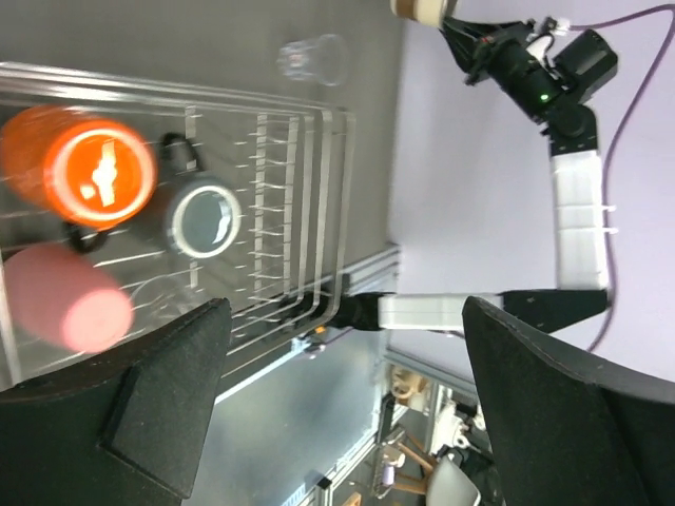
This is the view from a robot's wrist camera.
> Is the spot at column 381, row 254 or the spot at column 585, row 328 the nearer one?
Of the spot at column 381, row 254 and the spot at column 585, row 328, the lower depth value goes to the spot at column 585, row 328.
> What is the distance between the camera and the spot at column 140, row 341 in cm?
The spot at column 140, row 341 is at a depth of 10.2 centimeters.
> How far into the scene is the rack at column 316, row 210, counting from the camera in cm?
In this image, the depth of the rack at column 316, row 210 is roughly 71.4 centimeters.
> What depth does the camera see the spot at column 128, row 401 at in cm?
Along the camera's viewing axis, the spot at column 128, row 401 is 8.1 centimeters out.
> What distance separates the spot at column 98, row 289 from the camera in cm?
The image puts the spot at column 98, row 289 at a depth of 31.2 centimeters.
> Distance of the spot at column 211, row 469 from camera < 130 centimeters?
yes
